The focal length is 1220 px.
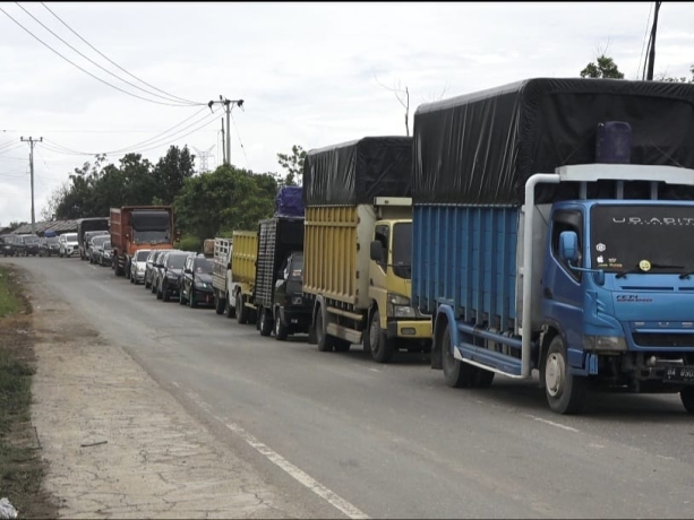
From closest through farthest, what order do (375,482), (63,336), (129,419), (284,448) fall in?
1. (375,482)
2. (284,448)
3. (129,419)
4. (63,336)

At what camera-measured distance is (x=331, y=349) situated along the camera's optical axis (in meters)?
24.8

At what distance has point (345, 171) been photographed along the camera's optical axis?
2283cm

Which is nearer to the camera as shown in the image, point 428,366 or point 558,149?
point 558,149

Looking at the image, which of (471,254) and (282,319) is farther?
(282,319)

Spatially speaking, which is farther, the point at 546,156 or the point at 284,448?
the point at 546,156

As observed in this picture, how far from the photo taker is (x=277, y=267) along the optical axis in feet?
92.3

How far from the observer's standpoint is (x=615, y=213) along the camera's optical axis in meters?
13.7

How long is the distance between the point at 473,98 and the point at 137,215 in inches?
1742

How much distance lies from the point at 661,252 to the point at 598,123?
2.10 metres

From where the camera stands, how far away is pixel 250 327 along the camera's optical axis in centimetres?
3273

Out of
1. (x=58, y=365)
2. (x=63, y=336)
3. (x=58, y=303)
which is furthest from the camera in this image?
(x=58, y=303)

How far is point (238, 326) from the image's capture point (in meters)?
33.0

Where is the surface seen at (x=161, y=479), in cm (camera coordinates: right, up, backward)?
(-156, -185, -1025)

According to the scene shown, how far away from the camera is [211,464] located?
10902 mm

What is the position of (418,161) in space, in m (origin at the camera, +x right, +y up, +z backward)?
(1.11, 1.54, -19.00)

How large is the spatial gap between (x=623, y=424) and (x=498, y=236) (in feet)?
9.95

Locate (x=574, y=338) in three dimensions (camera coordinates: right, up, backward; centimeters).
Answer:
(251, -87, -1345)

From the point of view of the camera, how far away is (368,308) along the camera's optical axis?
22155 millimetres

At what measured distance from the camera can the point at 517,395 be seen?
54.7 feet

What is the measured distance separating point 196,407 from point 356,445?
371 cm

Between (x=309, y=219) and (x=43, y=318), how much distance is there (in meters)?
11.1

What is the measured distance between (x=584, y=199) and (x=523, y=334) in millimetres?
1747
